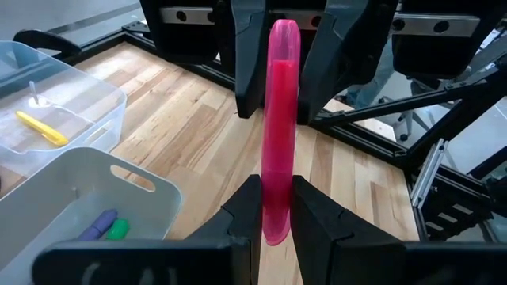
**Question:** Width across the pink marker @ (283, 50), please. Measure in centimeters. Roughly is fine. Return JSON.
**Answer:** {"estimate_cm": 1}

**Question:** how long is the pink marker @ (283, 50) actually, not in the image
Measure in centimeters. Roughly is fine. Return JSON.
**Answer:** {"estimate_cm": 8}

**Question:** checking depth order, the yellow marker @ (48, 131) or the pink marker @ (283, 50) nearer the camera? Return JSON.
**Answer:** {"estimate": "pink marker"}

